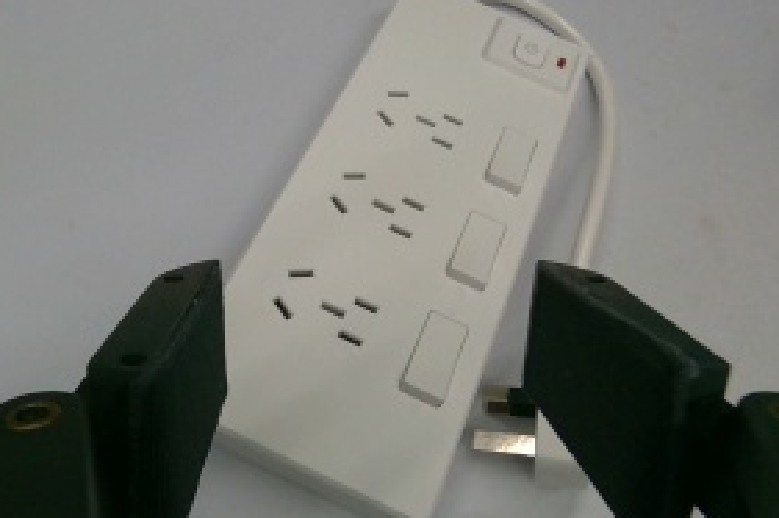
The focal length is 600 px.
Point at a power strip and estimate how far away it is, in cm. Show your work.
Location: (370, 283)
Endpoints: (276, 203), (507, 290)
Size in the image = √((507 − 276)² + (290 − 203)²) = 247 px
Actual size ≈ 8.3 cm
Depth = focal length × actual size / size in the image = 600 × 8.3 / 247 = 20.2 cm
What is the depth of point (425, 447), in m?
0.18
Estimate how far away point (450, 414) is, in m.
0.18
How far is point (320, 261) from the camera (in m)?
0.20
